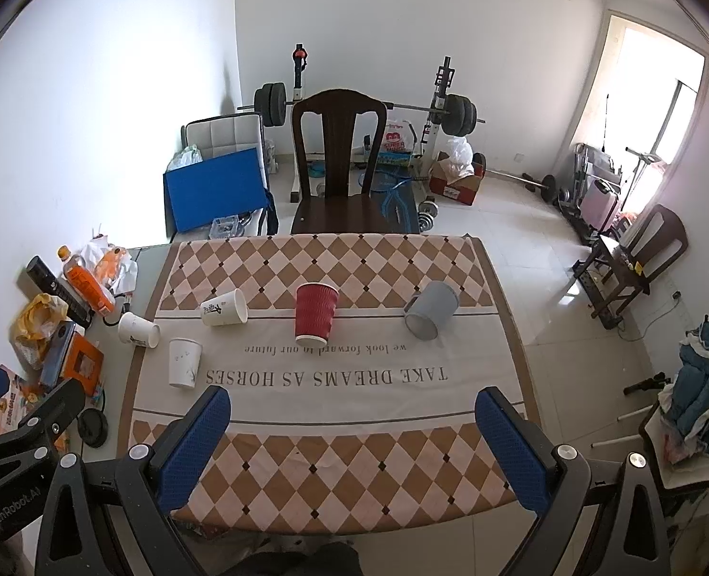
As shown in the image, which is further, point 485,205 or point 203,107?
point 485,205

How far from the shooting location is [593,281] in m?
1.79

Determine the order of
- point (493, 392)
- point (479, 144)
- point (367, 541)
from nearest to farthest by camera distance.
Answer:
point (493, 392) < point (367, 541) < point (479, 144)

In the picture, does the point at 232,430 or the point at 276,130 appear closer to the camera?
the point at 232,430

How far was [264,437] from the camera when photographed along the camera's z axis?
46.3 cm

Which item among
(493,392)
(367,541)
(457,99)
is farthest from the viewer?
(457,99)

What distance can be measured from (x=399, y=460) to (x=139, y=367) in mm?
579

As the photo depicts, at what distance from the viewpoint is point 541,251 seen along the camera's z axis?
194.0 cm

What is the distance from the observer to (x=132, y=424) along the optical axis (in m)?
0.43

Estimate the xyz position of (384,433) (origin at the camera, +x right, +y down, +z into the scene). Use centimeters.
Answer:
(5.5, 26.2, 48.5)

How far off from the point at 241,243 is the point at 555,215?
2.79m

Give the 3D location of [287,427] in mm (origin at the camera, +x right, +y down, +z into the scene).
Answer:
(-121, 250, 478)

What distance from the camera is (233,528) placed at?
0.35 m

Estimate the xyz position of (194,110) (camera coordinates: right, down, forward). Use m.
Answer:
(-0.851, -0.973, 1.206)

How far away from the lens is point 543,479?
0.06 m

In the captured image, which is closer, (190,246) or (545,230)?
(190,246)

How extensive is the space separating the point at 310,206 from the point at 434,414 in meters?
1.16

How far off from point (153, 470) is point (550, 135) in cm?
323.2

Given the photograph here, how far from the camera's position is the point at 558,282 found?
1.75 meters

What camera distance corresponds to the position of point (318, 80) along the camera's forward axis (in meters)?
1.81

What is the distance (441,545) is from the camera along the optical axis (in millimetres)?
796

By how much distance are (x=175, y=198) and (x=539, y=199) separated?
3017 millimetres

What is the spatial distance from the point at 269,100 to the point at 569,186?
2.89 m
